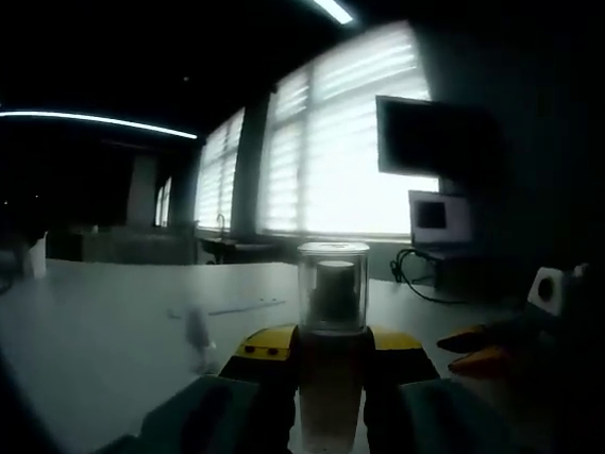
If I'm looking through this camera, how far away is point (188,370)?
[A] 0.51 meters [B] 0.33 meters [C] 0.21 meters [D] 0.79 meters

C

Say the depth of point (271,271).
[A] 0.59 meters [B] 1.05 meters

B

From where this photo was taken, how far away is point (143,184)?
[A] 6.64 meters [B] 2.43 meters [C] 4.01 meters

C

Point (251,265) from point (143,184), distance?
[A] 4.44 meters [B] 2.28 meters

A

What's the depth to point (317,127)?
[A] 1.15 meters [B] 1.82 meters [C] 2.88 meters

B

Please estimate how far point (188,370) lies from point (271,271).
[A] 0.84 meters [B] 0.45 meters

A

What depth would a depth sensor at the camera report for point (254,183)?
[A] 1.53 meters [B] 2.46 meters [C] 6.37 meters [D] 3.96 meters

B

